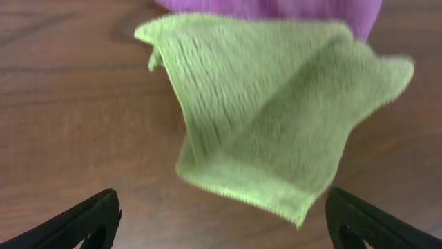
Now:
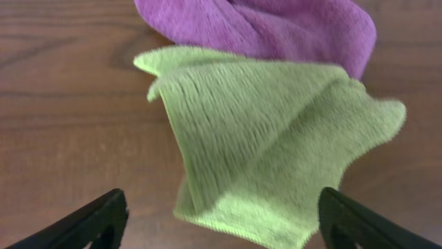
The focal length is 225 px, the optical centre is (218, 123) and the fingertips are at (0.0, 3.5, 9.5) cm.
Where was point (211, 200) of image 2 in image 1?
[212, 150]
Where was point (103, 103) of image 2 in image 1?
[106, 76]
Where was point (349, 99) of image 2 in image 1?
[353, 56]
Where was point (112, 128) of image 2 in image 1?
[115, 101]
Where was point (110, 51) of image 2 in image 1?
[111, 25]
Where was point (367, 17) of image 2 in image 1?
out of view
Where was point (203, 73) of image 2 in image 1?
[202, 32]
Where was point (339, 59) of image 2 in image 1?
[343, 21]
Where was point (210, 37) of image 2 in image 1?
[210, 2]
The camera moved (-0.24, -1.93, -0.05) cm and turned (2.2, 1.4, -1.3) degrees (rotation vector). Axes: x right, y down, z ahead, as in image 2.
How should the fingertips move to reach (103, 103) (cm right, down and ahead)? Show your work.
Same point in image 1: (106, 76)
Lens distortion: small
With the camera's turn undone = (106, 76) rotated by (-2.2, -1.4, 1.3) degrees = (101, 82)
Disparity in y = 82 - 103 = -21 px
Pixels from centre = 82 - 123 = -41 px
Depth = (focal length · move down - pixels from centre · move ahead) / disparity = (225 · (-1.93) - (-41) · (-0.05)) / (-21) = (-434.25 - 2.05) / (-21) = -436.3 / (-21) = 20.8 cm
Right of the camera = (x - centre x) · depth / focal length = (103 - 218) · 20.8 / 225 = -10.6 cm
Down from the camera = (y - centre y) · depth / focal length = (103 - 123) · 20.8 / 225 = -1.8 cm
From the fingertips = (right, down, depth) - fingertips = (-10.6, -1.8, 20.8) - (0.0, 3.5, 9.5) = (-10.6, -5.3, 11.3) cm
Between the fingers? no
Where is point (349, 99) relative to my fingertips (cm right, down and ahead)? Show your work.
Same point in image 1: (353, 56)
Lens distortion: small
With the camera's turn undone = (353, 56) rotated by (-2.2, -1.4, 1.3) degrees = (346, 69)
Disparity in y = 69 - 99 = -30 px
Pixels from centre = 69 - 123 = -54 px
Depth = (focal length · move down - pixels from centre · move ahead) / disparity = (225 · (-1.93) - (-54) · (-0.05)) / (-30) = (-434.25 - 2.7) / (-30) = -436.95 / (-30) = 14.6 cm
Right of the camera = (x - centre x) · depth / focal length = (349 - 218) · 14.6 / 225 = 8.5 cm
Down from the camera = (y - centre y) · depth / focal length = (99 - 123) · 14.6 / 225 = -1.6 cm
From the fingertips = (right, down, depth) - fingertips = (8.5, -1.6, 14.6) - (0.0, 3.5, 9.5) = (8.5, -5.1, 5.1) cm
Between the fingers? no
